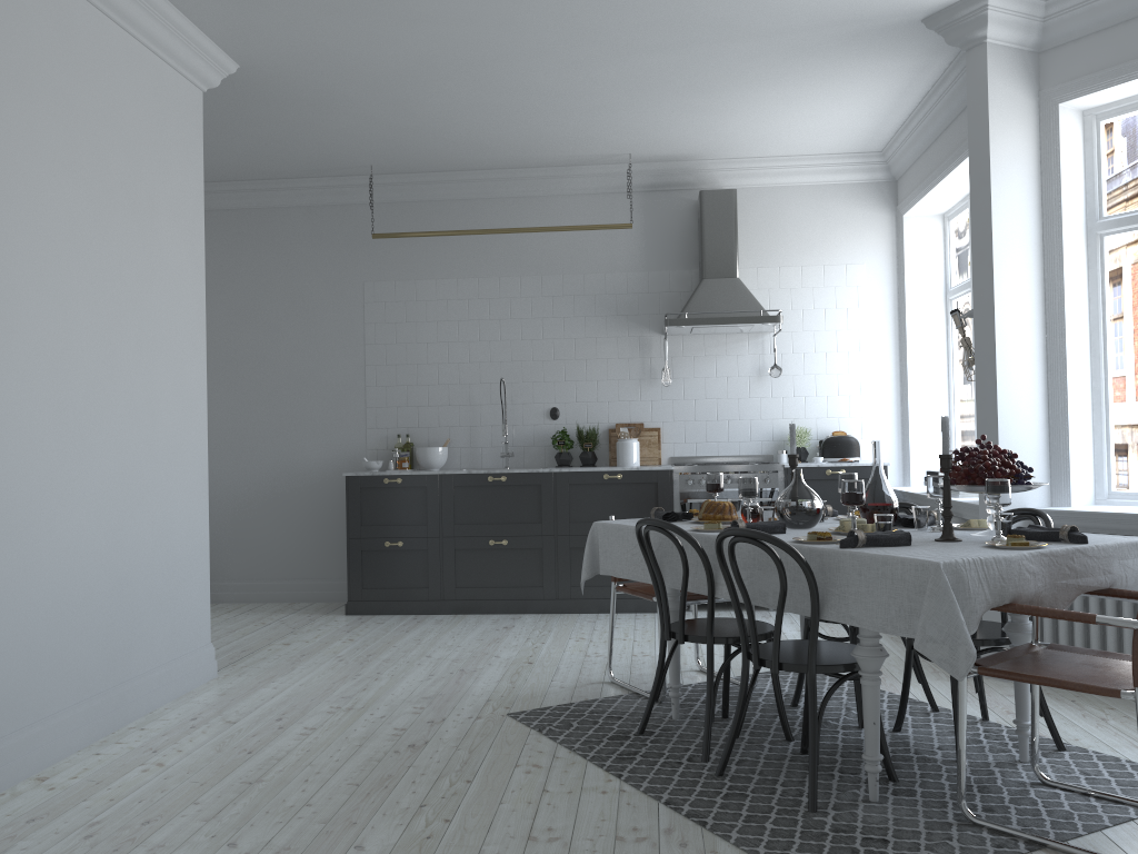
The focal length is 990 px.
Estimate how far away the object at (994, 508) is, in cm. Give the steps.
Opposite edges: (998, 478), (998, 544)
Physical size ≈ 22.5 cm
Size in pixels = 544 - 478 = 66 px
Depth = focal length * physical size / size in pixels = 990 * 22.5 / 66 = 337.5 cm
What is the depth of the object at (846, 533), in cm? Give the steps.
Opposite edges: (830, 533), (888, 531)
Physical size ≈ 22.2 cm
Size in pixels = sqrt((888 - 830)^2 + (533 - 531)^2) = 58 px
Depth = focal length * physical size / size in pixels = 990 * 22.2 / 58 = 378.9 cm
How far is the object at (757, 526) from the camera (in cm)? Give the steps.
Opposite edges: (730, 526), (786, 526)
Physical size ≈ 21.7 cm
Size in pixels = 786 - 730 = 56 px
Depth = focal length * physical size / size in pixels = 990 * 21.7 / 56 = 383.6 cm
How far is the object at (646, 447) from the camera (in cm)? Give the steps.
Opposite edges: (608, 444), (661, 444)
Physical size ≈ 40.6 cm
Size in pixels = 661 - 608 = 53 px
Depth = focal length * physical size / size in pixels = 990 * 40.6 / 53 = 758.4 cm
